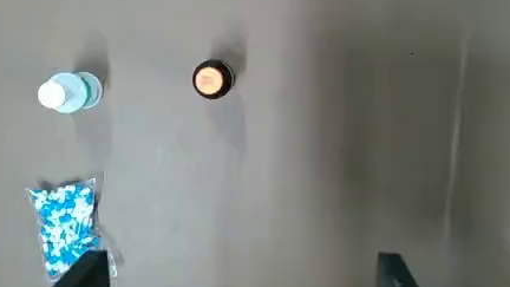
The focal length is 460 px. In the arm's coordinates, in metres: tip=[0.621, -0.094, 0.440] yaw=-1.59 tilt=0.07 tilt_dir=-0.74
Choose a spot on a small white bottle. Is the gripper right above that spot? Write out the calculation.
Small white bottle: pixel (67, 93)
Where the gripper would land: (252, 126)
Offset right in the picture ≈ -0.202 m
Offset up in the picture ≈ 0.046 m
Picture right, in the arm's axes = (cos(yaw), sin(yaw)) = (cos(-1.59), sin(-1.59)) = (-0.019, -1.000)
Picture up, in the arm's axes = (-sin(yaw), cos(yaw)) = (1.000, -0.019)
Move = offset right · picture right + offset up · picture up = -0.202 · (-0.019, -1.000) + 0.046 · (1.000, -0.019) = (0.050, 0.201) m
New position = tip + move = (0.621, -0.094) + (0.050, 0.201) = (0.671, 0.107) m
Distance to move = √(0.050² + 0.201²) = 0.207 m
Lined up (within 0.02 m)? 0.207 ≥ 0.02, so no
